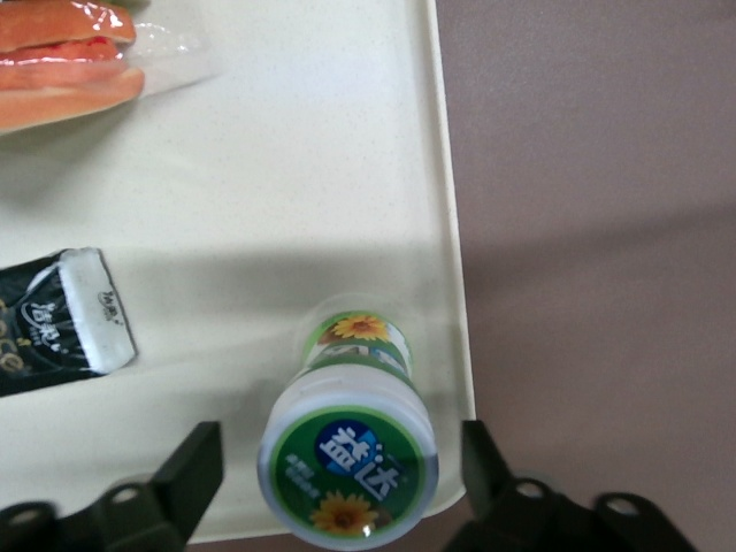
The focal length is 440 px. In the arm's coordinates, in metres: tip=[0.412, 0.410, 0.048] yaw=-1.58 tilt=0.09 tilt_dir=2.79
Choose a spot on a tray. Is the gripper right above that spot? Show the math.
Tray: pixel (244, 196)
Spot straight below the gripper: (345, 428)
Offset right in the image ~ -0.047 m
Offset up in the image ~ 0.080 m
Image right, in the arm's axes = (cos(yaw), sin(yaw)) = (cos(-1.58), sin(-1.58)) = (-0.009, -1.000)
Image up, in the arm's axes = (-sin(yaw), cos(yaw)) = (1.000, -0.009)
Move = offset right * image right + offset up * image up = -0.047 * (-0.009, -1.000) + 0.080 * (1.000, -0.009) = (0.080, 0.046) m
Target = tip + move = (0.412, 0.410) + (0.080, 0.046) = (0.492, 0.456) m
Length of the move = sqrt(0.080**2 + 0.046**2) = 0.092 m
Lined up (within 0.02 m)? 0.092 >= 0.02, so no
